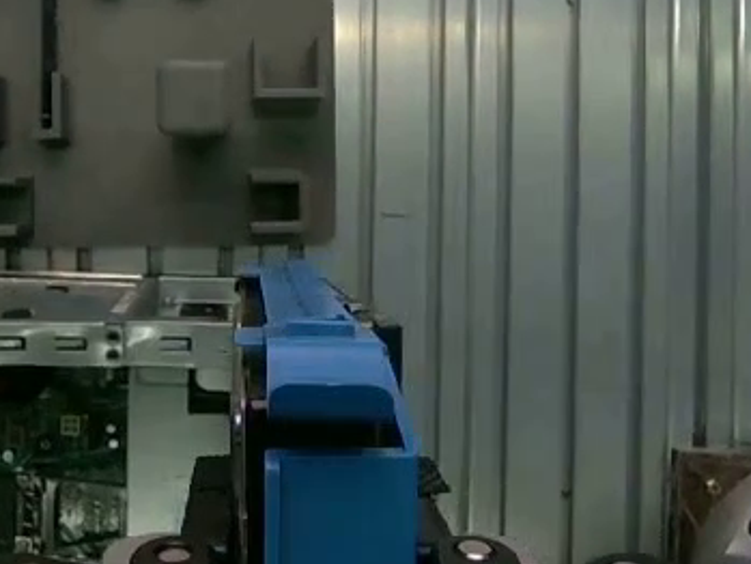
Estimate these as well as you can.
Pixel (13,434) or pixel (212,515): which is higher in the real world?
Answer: Pixel (212,515)
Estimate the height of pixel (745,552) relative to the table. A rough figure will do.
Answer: 4 centimeters
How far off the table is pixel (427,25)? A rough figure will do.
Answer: 0 centimeters
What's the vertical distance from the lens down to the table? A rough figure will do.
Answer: 49 centimeters
